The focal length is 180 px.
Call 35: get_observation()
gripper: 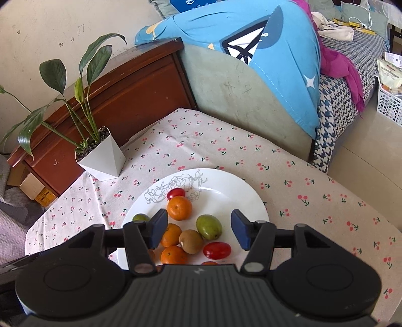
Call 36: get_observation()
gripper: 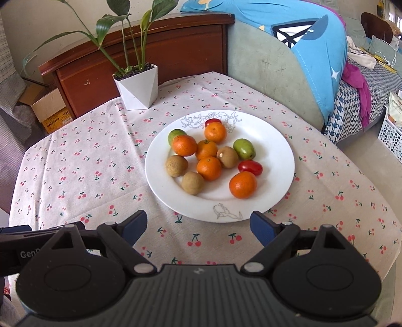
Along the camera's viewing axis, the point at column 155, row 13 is 29cm out.
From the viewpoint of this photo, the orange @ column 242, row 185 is 20cm away.
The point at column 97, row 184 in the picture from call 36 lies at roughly 25cm from the camera.
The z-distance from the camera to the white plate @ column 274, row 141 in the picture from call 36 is 26cm.
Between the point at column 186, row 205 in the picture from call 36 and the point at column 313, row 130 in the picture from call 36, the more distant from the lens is the point at column 313, row 130 in the picture from call 36.
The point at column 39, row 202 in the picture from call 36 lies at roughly 23cm from the camera.
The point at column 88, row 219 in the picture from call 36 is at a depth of 21cm.
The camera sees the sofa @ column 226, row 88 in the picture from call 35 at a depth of 36cm.
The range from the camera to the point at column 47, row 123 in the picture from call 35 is 28cm.
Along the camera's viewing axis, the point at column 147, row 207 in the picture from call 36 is 22cm out.
